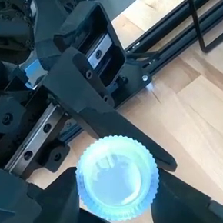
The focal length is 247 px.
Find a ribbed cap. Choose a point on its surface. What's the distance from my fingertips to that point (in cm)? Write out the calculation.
Where the fingertips would meet: at (117, 173), depth ≈ 10.9 cm
Ribbed cap: at (118, 178), depth ≈ 8.9 cm
Ahead = object depth − fingertip depth = 8.9 − 10.9 = -2.0 cm
Right of the fingertips ≈ -0.2 cm
Down from the fingertips ≈ -0.1 cm
Straight-line distance = √(ahead² + right² + down²) = √((-2.0)² + (-0.2)² + (-0.1)²) = 2.0 cm
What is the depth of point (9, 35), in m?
0.204
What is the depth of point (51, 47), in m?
0.160
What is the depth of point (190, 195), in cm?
7.4
